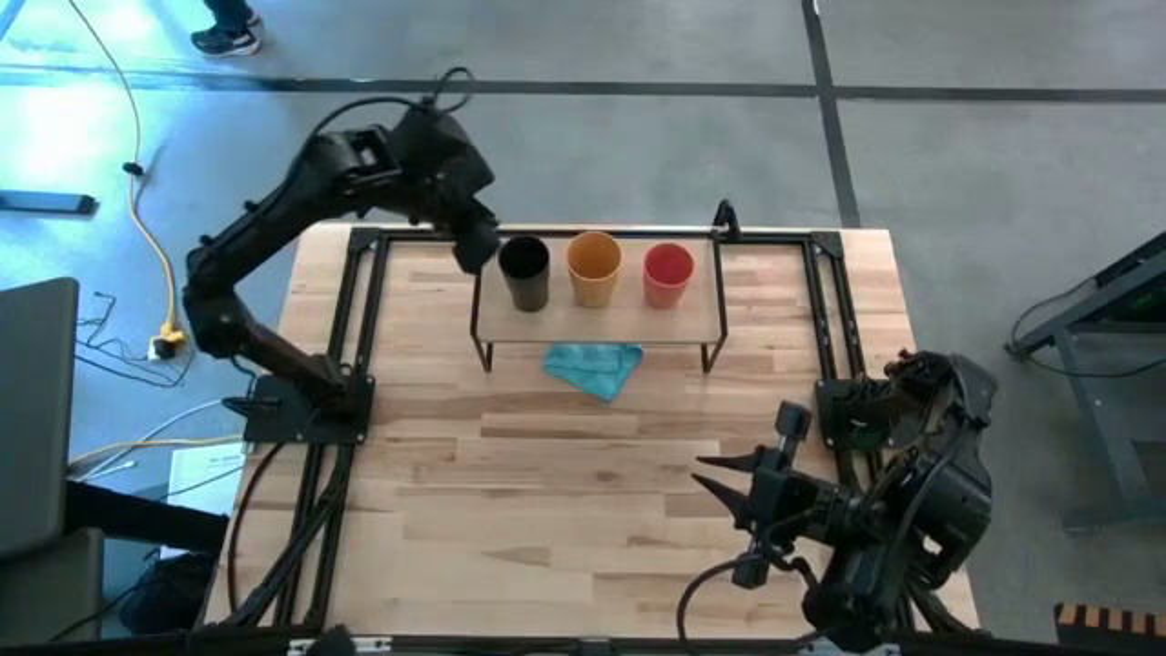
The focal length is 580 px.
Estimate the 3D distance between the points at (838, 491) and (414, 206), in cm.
55.0
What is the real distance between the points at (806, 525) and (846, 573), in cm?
6.8
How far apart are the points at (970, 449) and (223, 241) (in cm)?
75.9
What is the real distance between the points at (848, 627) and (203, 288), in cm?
69.7
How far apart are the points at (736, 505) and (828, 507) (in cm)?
8.2
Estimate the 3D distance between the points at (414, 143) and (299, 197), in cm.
13.4
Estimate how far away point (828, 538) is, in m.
0.514
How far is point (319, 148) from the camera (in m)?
0.608
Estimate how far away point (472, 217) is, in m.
0.747
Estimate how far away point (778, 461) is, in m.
0.563
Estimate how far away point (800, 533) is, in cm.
51.8
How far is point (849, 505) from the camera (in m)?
0.510
